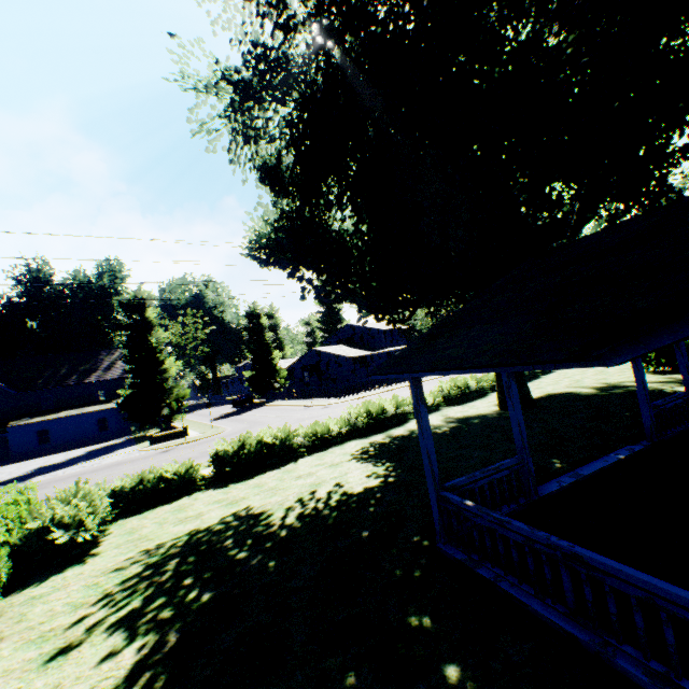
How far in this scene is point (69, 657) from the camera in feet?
18.4

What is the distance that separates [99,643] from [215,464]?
28.2 ft

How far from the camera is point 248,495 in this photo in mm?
11789

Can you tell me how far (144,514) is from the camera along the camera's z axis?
11805 millimetres

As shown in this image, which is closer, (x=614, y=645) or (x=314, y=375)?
(x=614, y=645)

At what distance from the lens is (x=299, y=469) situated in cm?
1374

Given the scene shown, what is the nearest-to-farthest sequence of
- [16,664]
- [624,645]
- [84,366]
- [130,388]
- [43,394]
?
[624,645] → [16,664] → [130,388] → [43,394] → [84,366]

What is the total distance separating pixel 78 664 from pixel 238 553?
309 centimetres

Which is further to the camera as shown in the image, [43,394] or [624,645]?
[43,394]

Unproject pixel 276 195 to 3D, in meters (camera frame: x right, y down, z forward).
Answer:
(-3.26, -7.11, 16.42)

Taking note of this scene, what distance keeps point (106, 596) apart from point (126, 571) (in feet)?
3.09

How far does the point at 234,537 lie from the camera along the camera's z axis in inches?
347

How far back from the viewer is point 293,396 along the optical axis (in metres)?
47.3

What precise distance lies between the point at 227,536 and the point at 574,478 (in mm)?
8768

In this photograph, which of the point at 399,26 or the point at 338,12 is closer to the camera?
the point at 338,12

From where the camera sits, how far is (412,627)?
16.3 ft

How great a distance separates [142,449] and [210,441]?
5948mm

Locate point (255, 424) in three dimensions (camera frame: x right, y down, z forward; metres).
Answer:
(-7.48, 6.75, 29.00)

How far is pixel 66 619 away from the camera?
21.7ft

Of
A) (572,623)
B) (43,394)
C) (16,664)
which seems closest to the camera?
(572,623)

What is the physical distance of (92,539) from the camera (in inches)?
382

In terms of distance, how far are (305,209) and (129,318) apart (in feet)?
106

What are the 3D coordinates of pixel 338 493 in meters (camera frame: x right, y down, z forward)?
(-0.18, 4.56, 10.53)
